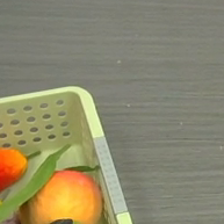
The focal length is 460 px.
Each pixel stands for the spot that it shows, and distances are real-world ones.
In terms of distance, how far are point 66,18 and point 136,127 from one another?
0.202 m

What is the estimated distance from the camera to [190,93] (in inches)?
22.15

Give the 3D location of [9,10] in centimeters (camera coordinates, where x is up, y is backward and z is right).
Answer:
(12.8, -65.9, -12.7)

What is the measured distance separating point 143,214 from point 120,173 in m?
0.054

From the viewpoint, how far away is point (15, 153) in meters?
0.476

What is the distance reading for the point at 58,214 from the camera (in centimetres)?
39.1

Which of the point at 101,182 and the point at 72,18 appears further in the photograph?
the point at 72,18

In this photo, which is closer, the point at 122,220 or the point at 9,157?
the point at 122,220

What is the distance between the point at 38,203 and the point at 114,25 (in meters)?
0.315

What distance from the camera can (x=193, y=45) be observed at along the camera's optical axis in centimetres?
61.5

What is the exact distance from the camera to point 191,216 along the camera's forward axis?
17.90 inches

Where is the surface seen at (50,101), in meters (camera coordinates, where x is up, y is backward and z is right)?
(0.008, -0.459, -0.056)

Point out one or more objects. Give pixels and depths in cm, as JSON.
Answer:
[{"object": "pale green basket", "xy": [113, 203], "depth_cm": 37.6}]

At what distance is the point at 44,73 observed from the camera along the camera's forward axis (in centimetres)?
58.7

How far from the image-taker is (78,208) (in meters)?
0.396

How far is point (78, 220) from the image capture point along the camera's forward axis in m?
0.395

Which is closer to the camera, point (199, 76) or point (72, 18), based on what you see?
point (199, 76)

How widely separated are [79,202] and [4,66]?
255 millimetres
